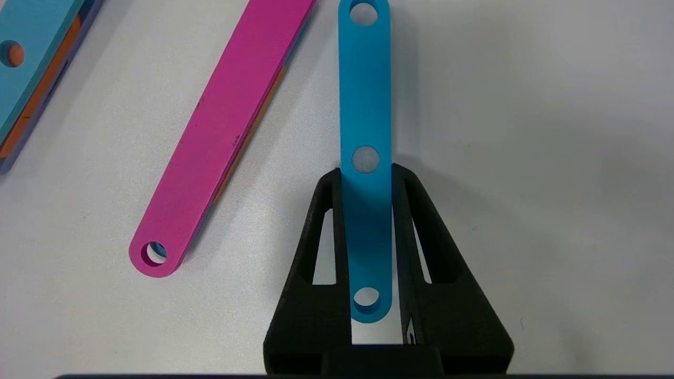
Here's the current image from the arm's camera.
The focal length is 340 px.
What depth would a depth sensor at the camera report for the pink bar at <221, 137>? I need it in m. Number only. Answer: 0.121
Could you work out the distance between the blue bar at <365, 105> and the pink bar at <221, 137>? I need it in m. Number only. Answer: 0.052
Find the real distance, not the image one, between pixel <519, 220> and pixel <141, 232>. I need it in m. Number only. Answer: 0.146
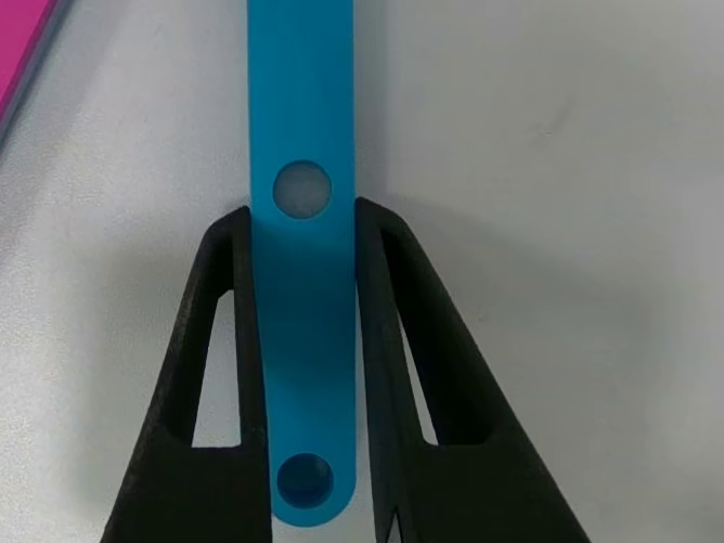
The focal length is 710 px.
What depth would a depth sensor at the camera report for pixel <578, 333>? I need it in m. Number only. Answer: 0.138
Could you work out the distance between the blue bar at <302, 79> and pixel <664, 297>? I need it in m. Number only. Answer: 0.078
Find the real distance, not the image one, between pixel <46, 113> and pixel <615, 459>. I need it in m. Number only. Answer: 0.123
